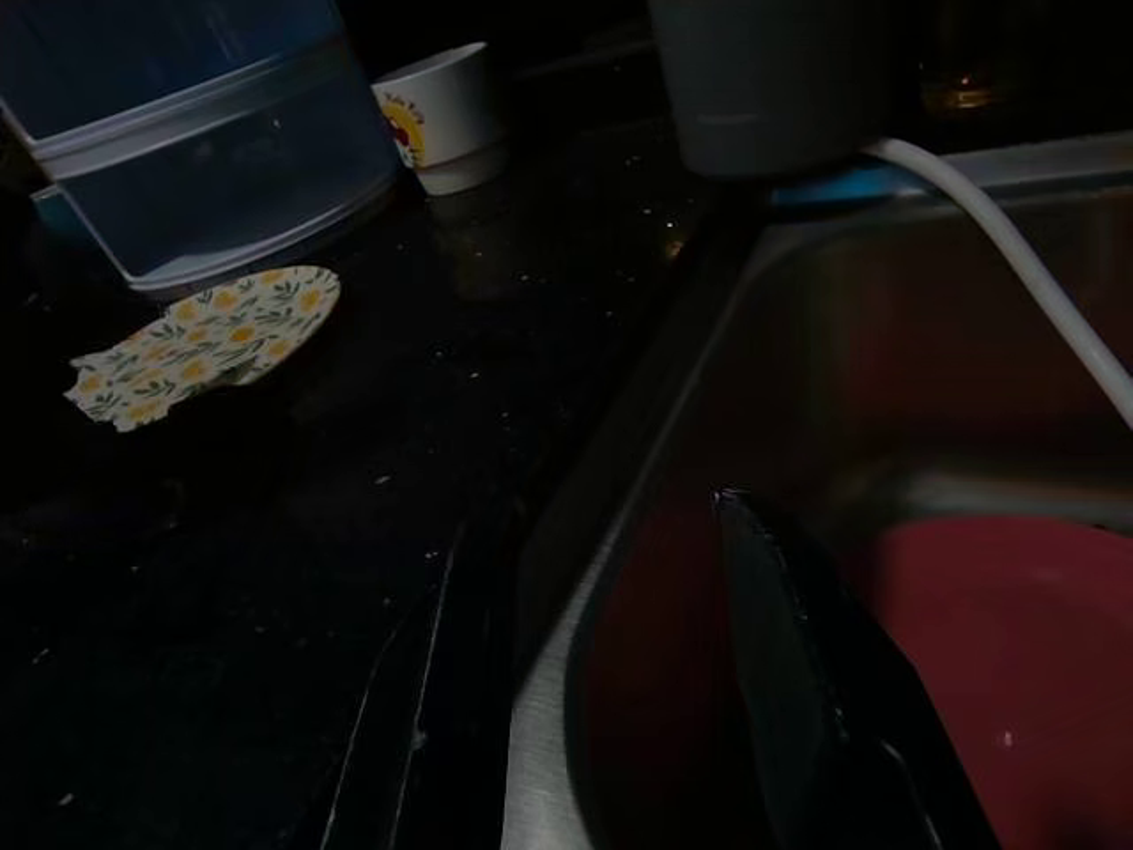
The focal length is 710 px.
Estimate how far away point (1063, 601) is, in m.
0.349
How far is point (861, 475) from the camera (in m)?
0.423
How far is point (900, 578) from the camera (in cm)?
39.0
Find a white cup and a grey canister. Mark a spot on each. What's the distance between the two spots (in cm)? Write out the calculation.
White cup: at (438, 101), depth ≈ 47.9 cm
Grey canister: at (776, 84), depth ≈ 33.9 cm
Difference in the image plane ≈ 19.4 cm
Depth difference = 47.9 - 33.9 = 14.0 cm
Straight-line distance = √(difference in the image plane² + depth difference²) = √(19.4² + 14.0²) = 23.9 cm
